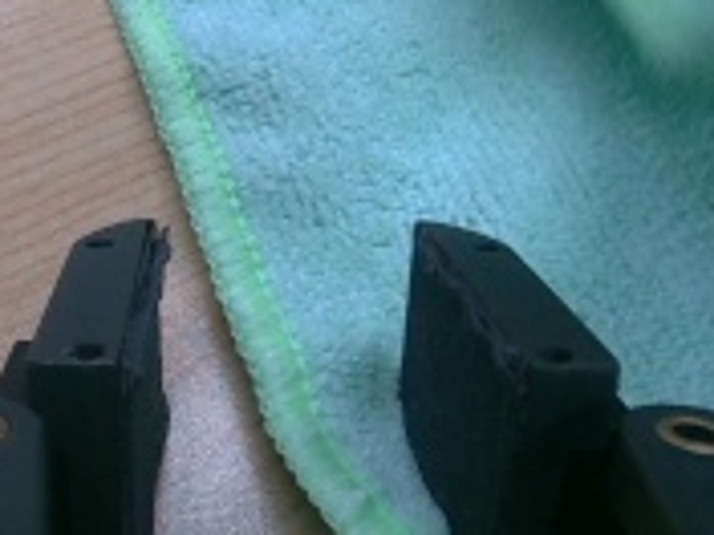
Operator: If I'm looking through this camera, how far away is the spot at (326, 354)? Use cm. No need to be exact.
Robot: 10
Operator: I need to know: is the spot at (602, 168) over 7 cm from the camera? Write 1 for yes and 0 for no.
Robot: 1
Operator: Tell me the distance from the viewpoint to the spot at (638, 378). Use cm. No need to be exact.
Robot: 11
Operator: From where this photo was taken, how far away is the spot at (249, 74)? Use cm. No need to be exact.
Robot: 13
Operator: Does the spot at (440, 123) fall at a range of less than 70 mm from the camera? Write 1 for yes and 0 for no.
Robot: 0
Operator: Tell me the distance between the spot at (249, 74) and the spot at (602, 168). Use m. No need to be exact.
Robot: 0.05
